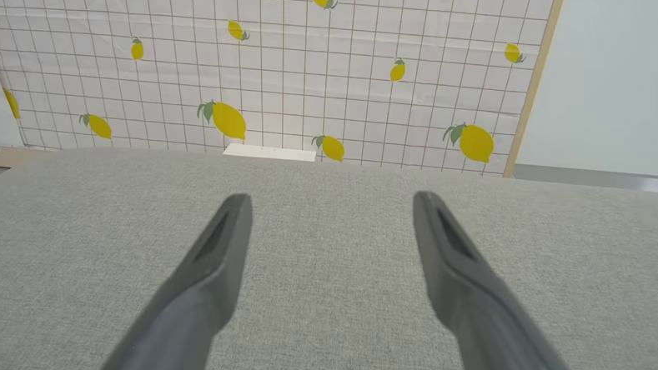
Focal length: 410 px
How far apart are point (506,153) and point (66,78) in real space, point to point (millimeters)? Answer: 1085 millimeters
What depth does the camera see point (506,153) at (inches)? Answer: 38.3 inches
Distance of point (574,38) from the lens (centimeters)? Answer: 99.8 centimeters
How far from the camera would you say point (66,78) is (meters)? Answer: 0.963 meters
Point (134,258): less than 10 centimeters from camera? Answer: no
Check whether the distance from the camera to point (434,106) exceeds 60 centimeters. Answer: yes
